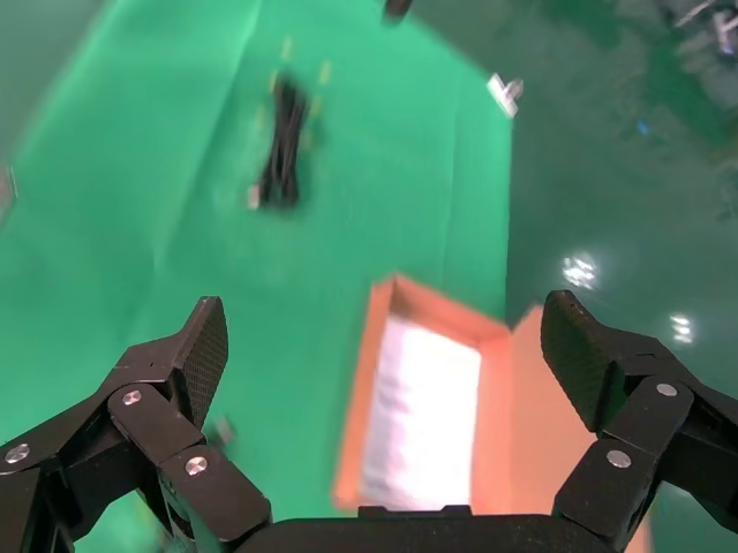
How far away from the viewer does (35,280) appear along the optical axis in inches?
16.36

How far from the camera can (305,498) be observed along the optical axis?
47.7 cm

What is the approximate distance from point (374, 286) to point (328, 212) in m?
0.105

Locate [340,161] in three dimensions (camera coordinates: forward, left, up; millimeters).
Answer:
(641, 37, 146)

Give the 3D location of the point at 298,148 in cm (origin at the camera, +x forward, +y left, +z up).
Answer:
(60.2, 8.6, 15.4)

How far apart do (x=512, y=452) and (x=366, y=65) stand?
1.824ft

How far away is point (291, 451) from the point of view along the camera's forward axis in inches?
19.11

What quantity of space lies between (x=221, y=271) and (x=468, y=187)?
1.358 feet

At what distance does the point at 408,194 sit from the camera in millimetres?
690

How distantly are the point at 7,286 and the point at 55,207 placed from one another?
0.083m

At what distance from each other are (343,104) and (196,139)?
22.2 cm

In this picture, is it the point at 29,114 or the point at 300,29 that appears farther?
the point at 300,29

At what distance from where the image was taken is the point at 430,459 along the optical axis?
1.834ft

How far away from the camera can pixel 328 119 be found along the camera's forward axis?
25.76 inches

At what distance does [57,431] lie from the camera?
90 mm

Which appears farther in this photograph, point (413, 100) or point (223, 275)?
point (413, 100)

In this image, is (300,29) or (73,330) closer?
(73,330)

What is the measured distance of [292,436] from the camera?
1.611 ft

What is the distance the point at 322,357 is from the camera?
1.764 feet

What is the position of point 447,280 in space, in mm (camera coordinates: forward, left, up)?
(673, -104, -6)

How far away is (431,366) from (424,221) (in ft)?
0.662
